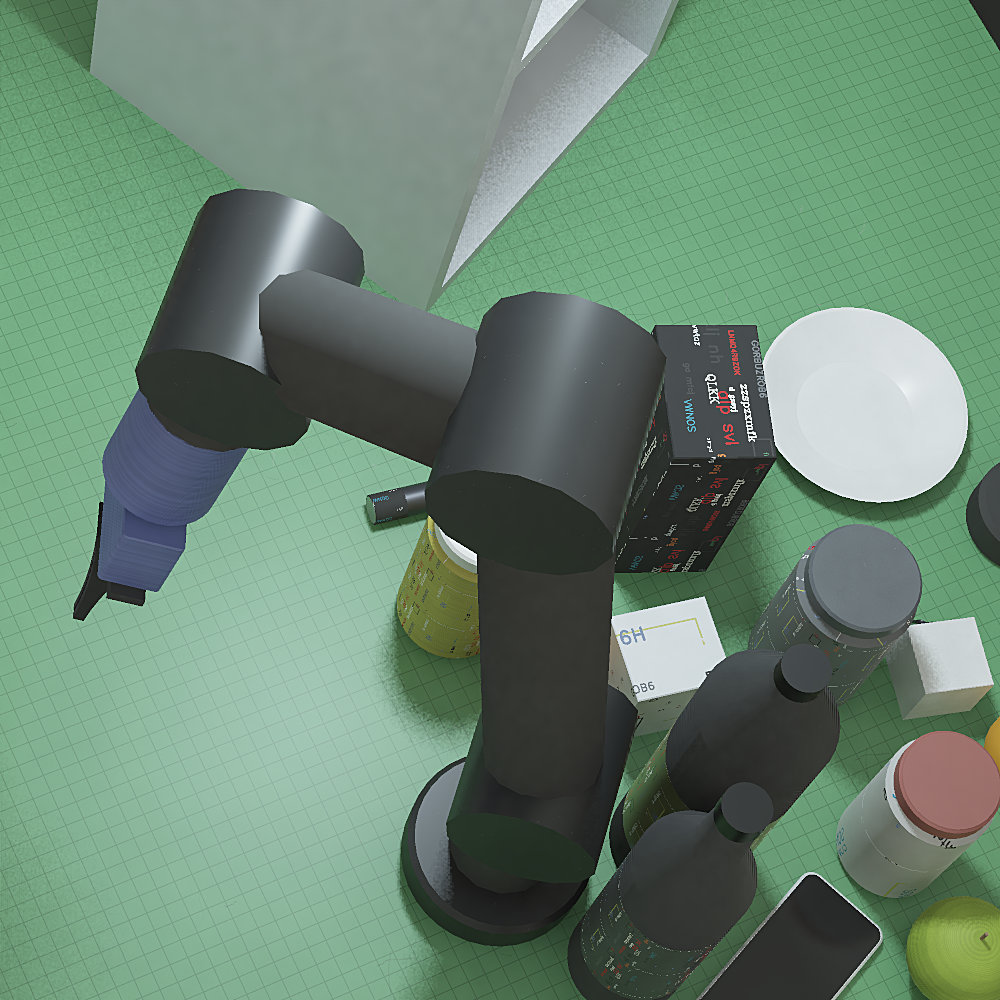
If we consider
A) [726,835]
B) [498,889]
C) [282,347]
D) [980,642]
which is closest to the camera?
[282,347]

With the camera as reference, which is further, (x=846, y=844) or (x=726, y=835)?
(x=846, y=844)

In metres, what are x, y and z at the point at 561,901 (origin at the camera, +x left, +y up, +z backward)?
(-0.039, -0.257, -1.842)

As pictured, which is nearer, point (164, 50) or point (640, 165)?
point (164, 50)

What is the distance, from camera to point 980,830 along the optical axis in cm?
183.0

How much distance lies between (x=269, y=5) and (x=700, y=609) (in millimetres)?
486

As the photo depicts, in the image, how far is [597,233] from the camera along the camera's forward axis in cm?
210.4

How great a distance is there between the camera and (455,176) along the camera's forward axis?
6.192ft

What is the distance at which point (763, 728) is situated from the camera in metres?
1.66

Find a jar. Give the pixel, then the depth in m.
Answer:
(845, 603), 1.849 m

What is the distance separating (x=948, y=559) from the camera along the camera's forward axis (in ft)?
6.71

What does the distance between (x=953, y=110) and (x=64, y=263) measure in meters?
0.70

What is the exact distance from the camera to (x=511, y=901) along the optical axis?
6.023 feet

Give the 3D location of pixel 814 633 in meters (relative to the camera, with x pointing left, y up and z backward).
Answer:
(-0.204, -0.087, -1.867)

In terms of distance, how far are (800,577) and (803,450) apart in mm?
198

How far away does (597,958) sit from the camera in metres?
1.80

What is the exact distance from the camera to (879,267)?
2139 mm

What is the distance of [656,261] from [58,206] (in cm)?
43.3

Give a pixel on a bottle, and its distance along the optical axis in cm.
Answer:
[671,900], 167.8 cm
